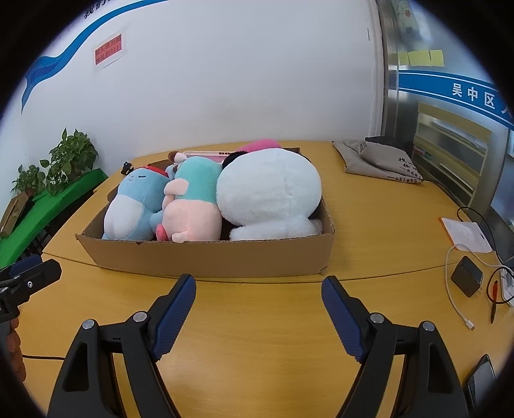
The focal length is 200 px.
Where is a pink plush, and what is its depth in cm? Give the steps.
Position in the image: (250, 145)
Endpoints: (239, 148), (278, 142)
Size in pixels = sqrt((278 - 239)^2 + (148 - 142)^2) = 39 px
Real size ≈ 10.0 cm
Distance from the camera = focal length * real size / size in pixels = 200 * 10.0 / 39 = 51.3 cm
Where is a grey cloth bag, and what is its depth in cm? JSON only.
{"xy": [365, 159], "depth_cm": 58.1}
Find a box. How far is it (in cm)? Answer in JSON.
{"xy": [293, 256], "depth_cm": 25.7}
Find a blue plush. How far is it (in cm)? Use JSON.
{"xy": [131, 216], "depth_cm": 29.3}
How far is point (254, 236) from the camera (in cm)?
26.5
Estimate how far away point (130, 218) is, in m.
0.292
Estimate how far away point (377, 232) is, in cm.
35.0
